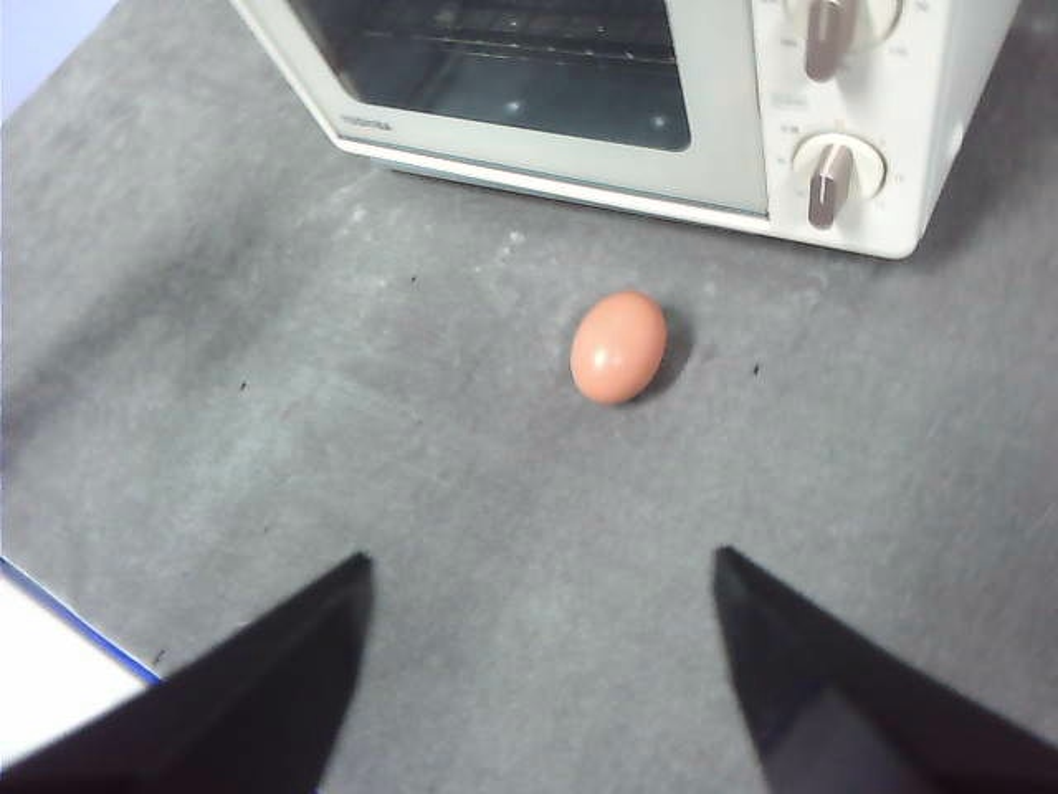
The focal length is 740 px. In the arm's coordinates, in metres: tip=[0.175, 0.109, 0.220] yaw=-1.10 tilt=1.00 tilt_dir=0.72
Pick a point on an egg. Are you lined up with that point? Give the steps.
Egg: pixel (620, 344)
Going straight down, the gripper lands at: (728, 754)
Gap right in the image ≈ -0.021 m
Gap up in the image ≈ 0.167 m
Image right, in the arm's axes = (cos(yaw), sin(yaw)) = (cos(-1.10), sin(-1.10)) = (0.454, -0.891)
Image up, in the arm's axes = (-sin(yaw), cos(yaw)) = (0.891, 0.454)
Move = gap right × image right + gap up × image up = -0.021 × (0.454, -0.891) + 0.167 × (0.891, 0.454) = (0.139, 0.095) m
Target = tip + move = (0.175, 0.109) + (0.139, 0.095) = (0.314, 0.204) m
Length of the move = √(0.139² + 0.095²) = 0.168 m
Lined up (within 0.02 m)? 0.168 ≥ 0.02, so no
